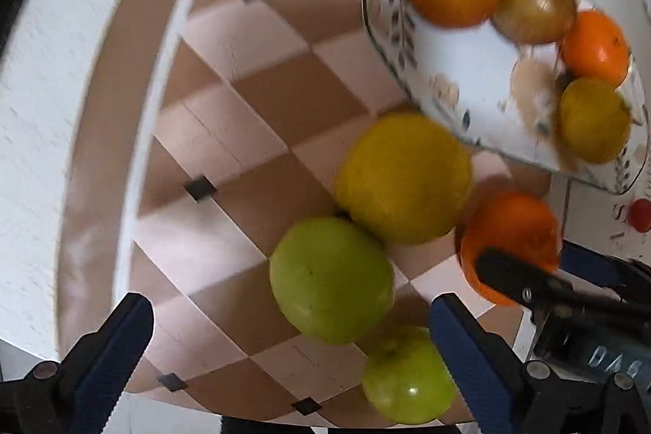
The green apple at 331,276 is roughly 0.057 m across.
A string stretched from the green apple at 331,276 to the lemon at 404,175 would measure 0.051 m.
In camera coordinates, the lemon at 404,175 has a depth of 0.135 m.
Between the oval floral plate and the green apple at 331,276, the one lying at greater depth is the oval floral plate.
